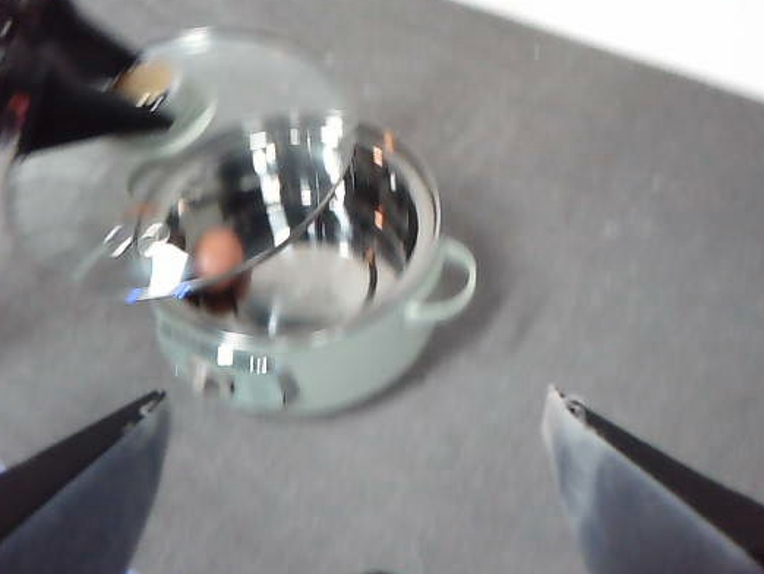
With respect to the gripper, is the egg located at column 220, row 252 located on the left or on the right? left
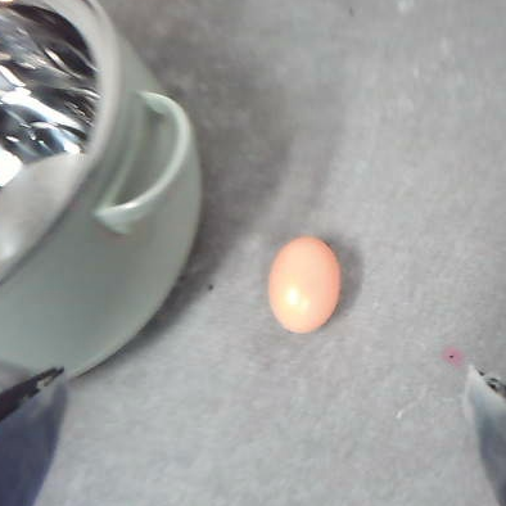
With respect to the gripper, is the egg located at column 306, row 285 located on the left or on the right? right
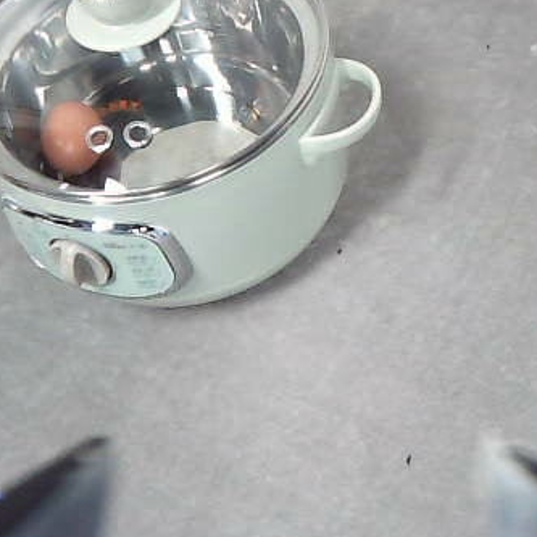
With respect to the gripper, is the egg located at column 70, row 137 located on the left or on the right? left
